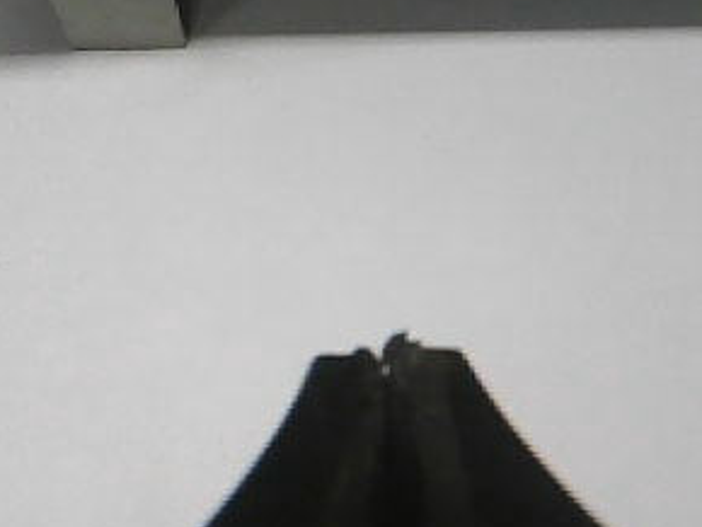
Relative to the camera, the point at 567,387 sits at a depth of 0.323 m.
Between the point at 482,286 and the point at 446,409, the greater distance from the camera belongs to the point at 482,286.
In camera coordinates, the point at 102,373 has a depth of 0.323 m.
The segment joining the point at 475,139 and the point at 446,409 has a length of 0.240 m.
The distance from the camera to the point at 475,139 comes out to 0.342 m.
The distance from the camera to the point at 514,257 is 0.333 m.
